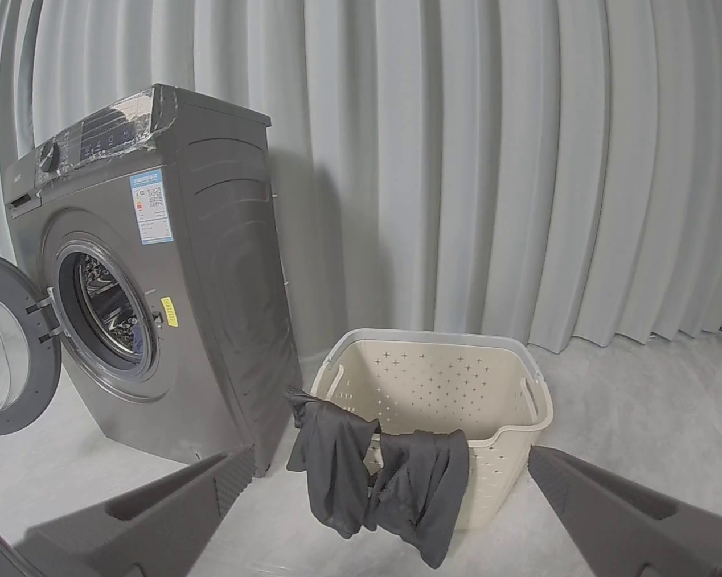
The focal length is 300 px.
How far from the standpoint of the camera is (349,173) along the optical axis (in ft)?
2.889

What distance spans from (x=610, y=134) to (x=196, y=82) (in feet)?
4.835

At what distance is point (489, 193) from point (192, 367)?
3.082ft

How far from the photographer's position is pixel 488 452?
38.6 cm

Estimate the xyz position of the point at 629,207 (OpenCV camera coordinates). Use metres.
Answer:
(0.974, -0.310, 0.812)

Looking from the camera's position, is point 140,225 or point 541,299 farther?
point 541,299

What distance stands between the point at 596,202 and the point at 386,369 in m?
0.888

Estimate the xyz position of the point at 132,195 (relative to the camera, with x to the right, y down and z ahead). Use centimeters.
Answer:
(-36.9, -15.1, 40.1)

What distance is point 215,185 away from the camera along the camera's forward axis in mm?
512

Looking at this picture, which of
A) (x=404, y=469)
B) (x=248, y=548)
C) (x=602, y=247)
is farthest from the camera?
(x=602, y=247)

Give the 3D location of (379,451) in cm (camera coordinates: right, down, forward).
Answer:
(2.5, 24.6, 41.0)

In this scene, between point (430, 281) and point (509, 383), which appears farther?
point (430, 281)

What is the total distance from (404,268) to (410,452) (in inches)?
27.48

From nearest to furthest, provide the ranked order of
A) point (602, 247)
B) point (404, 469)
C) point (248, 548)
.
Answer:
point (404, 469), point (248, 548), point (602, 247)

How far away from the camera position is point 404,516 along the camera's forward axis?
392 millimetres

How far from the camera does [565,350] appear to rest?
3.490 ft

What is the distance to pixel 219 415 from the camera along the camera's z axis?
1.850ft

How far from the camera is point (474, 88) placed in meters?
0.738

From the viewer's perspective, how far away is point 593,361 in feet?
3.182

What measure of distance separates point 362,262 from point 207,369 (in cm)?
62.5

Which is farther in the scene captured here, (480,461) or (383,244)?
(383,244)

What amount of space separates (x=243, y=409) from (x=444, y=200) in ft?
2.762

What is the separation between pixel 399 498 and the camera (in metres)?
0.384
